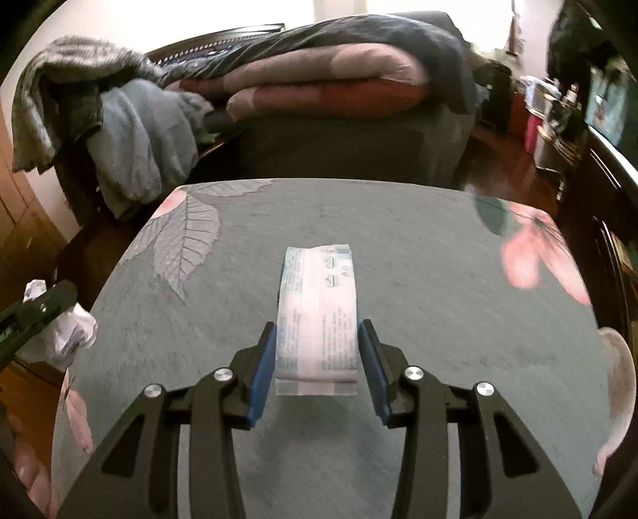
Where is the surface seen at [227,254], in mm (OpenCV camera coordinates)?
(-89, -11, 226)

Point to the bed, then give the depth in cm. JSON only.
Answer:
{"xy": [339, 92], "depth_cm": 40.1}

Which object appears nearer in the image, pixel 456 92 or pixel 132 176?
pixel 456 92

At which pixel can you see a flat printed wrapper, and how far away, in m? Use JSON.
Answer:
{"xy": [317, 315], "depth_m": 0.120}

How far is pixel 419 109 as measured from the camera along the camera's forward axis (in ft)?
1.28

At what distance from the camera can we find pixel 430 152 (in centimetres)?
42.2

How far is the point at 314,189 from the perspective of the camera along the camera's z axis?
0.28 meters

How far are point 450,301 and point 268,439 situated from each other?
163mm

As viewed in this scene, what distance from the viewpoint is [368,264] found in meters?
0.20

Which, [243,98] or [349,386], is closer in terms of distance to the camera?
[349,386]

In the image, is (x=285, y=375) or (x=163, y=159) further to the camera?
(x=163, y=159)

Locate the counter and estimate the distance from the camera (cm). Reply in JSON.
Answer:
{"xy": [419, 248], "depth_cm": 20.8}

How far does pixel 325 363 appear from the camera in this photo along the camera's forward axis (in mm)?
107

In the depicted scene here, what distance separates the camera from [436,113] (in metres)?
0.39

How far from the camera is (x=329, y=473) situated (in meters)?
0.11

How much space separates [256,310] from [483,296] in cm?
18.5

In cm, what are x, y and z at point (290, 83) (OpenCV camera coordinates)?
(-7.1, -43.0, 46.1)

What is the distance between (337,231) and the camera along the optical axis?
0.23 meters

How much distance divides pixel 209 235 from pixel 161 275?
0.07 meters

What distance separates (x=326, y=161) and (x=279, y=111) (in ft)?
0.57
